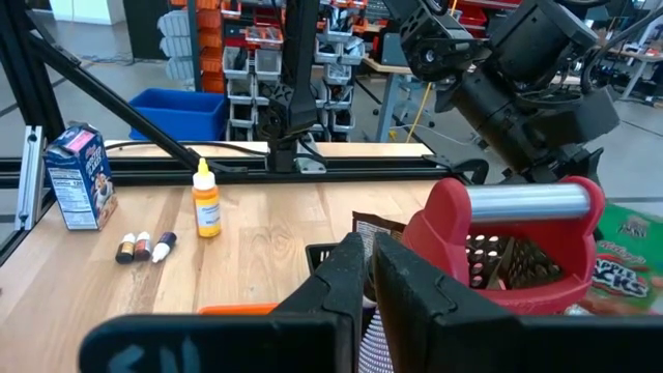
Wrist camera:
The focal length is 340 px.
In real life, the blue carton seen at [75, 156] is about 13.7 cm long.
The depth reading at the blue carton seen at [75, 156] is 40.8 cm.
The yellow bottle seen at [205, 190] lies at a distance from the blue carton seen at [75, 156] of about 15.8 cm.
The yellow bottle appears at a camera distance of 44.5 cm.
